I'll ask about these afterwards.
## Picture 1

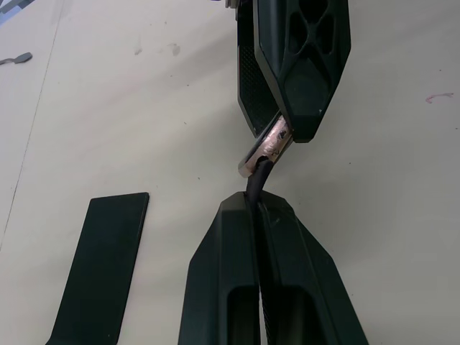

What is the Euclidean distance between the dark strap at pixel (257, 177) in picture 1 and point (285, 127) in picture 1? 1.8 centimetres
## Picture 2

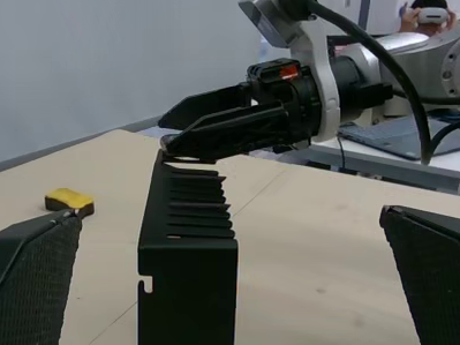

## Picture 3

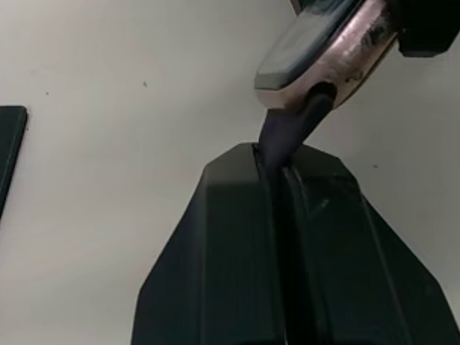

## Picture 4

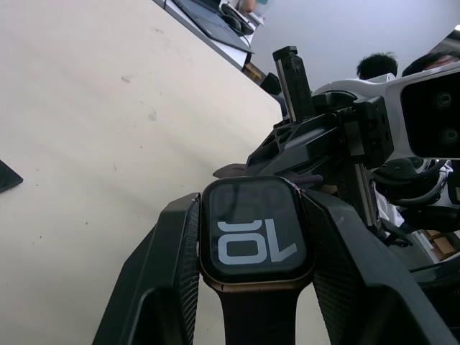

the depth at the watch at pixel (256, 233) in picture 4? 8.5 centimetres
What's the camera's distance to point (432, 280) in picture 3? 6.9 centimetres
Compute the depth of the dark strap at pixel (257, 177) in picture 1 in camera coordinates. 8.9 centimetres
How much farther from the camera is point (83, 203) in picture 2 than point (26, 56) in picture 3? 37.7 centimetres
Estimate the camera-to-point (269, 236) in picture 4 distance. 8.5 centimetres
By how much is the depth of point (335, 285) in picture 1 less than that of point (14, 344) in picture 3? 11.4 centimetres
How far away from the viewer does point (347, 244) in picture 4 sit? 6.4 centimetres
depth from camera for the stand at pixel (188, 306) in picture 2 21.6 centimetres
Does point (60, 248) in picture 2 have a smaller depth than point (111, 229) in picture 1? yes
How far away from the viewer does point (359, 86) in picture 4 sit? 15.5 centimetres
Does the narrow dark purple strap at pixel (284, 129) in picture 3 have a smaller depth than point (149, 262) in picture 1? yes
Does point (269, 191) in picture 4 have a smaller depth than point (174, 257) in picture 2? yes
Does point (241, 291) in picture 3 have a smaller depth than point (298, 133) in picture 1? yes
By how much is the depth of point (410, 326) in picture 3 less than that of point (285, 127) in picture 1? 2.5 centimetres
